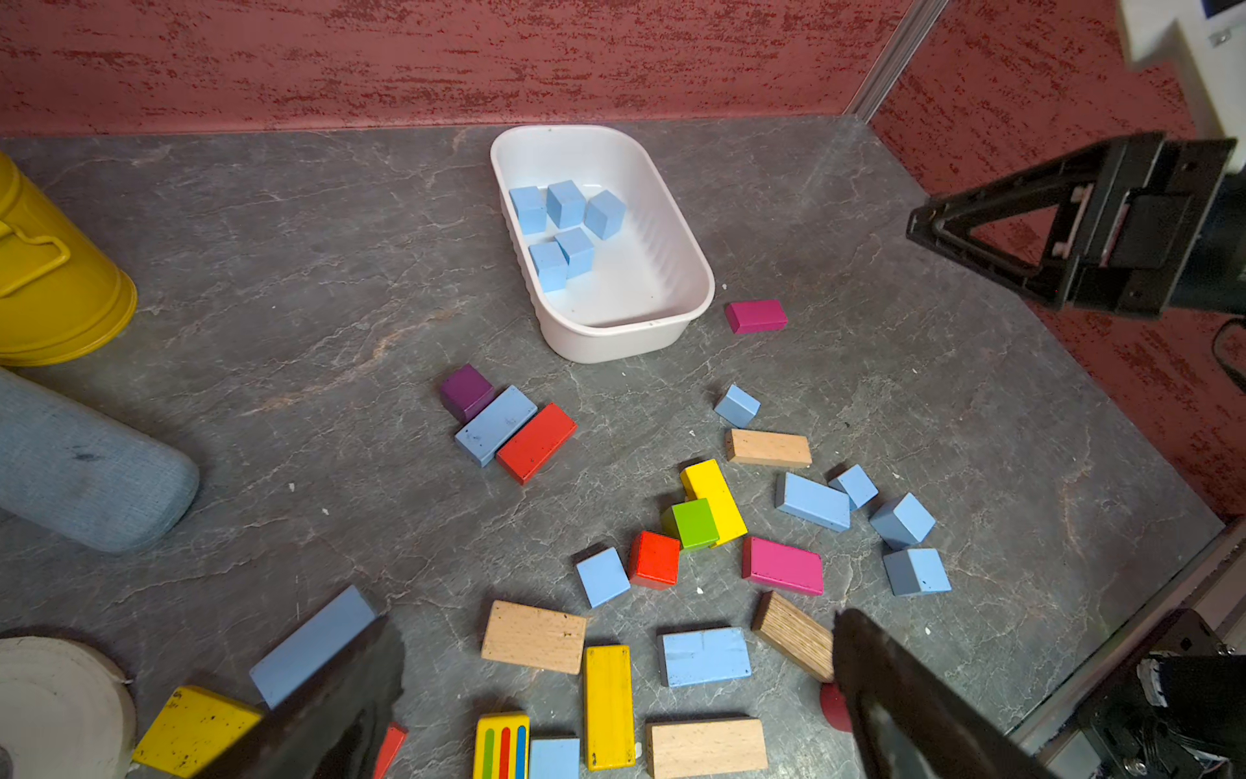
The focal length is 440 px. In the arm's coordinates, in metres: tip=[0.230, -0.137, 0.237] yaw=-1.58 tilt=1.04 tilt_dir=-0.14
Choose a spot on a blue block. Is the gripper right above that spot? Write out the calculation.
Blue block: pixel (287, 667)
Where the gripper would land: (544, 661)
Gap right in the picture: about -0.142 m
Gap up in the picture: about -0.002 m
Picture right, in the arm's axes = (cos(yaw), sin(yaw)) = (cos(-1.58), sin(-1.58)) = (-0.009, -1.000)
Picture up, in the arm's axes = (-sin(yaw), cos(yaw)) = (1.000, -0.009)
Move = gap right * picture right + gap up * picture up = -0.142 * (-0.009, -1.000) + (-0.002) * (1.000, -0.009) = (-0.001, 0.142) m
New position = tip + move = (0.230, -0.137) + (-0.001, 0.142) = (0.229, 0.005) m
Length of the move = sqrt((-0.001)^2 + 0.142^2) = 0.142 m
Lined up (within 0.02 m)? 0.142 >= 0.02, so no
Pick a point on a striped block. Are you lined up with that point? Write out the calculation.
Striped block: pixel (500, 728)
Where the gripper would land: (544, 661)
Gap right in the picture: about -0.022 m
Gap up in the picture: about -0.030 m
Picture right, in the arm's axes = (cos(yaw), sin(yaw)) = (cos(-1.58), sin(-1.58)) = (-0.009, -1.000)
Picture up, in the arm's axes = (-sin(yaw), cos(yaw)) = (1.000, -0.009)
Move = gap right * picture right + gap up * picture up = -0.022 * (-0.009, -1.000) + (-0.030) * (1.000, -0.009) = (-0.030, 0.022) m
New position = tip + move = (0.230, -0.137) + (-0.030, 0.022) = (0.200, -0.115) m
Length of the move = sqrt((-0.030)^2 + 0.022^2) = 0.037 m
Lined up (within 0.02 m)? 0.037 >= 0.02, so no
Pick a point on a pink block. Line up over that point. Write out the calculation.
Pink block: pixel (781, 566)
Where the gripper would land: (544, 661)
Gap right in the picture: about 0.176 m
Gap up in the picture: about 0.061 m
Picture right, in the arm's axes = (cos(yaw), sin(yaw)) = (cos(-1.58), sin(-1.58)) = (-0.009, -1.000)
Picture up, in the arm's axes = (-sin(yaw), cos(yaw)) = (1.000, -0.009)
Move = gap right * picture right + gap up * picture up = 0.176 * (-0.009, -1.000) + 0.061 * (1.000, -0.009) = (0.059, -0.177) m
New position = tip + move = (0.230, -0.137) + (0.059, -0.177) = (0.289, -0.314) m
Length of the move = sqrt(0.059^2 + (-0.177)^2) = 0.187 m
Lined up to begin with (within 0.02 m)? 0.187 >= 0.02, so no
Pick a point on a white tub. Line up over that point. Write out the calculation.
White tub: pixel (655, 258)
Where the gripper would land: (544, 661)
Gap right in the picture: about 0.088 m
Gap up in the picture: about 0.349 m
Picture right, in the arm's axes = (cos(yaw), sin(yaw)) = (cos(-1.58), sin(-1.58)) = (-0.009, -1.000)
Picture up, in the arm's axes = (-sin(yaw), cos(yaw)) = (1.000, -0.009)
Move = gap right * picture right + gap up * picture up = 0.088 * (-0.009, -1.000) + 0.349 * (1.000, -0.009) = (0.348, -0.091) m
New position = tip + move = (0.230, -0.137) + (0.348, -0.091) = (0.578, -0.228) m
Length of the move = sqrt(0.348^2 + (-0.091)^2) = 0.360 m
Lined up to begin with (within 0.02 m)? 0.360 >= 0.02, so no
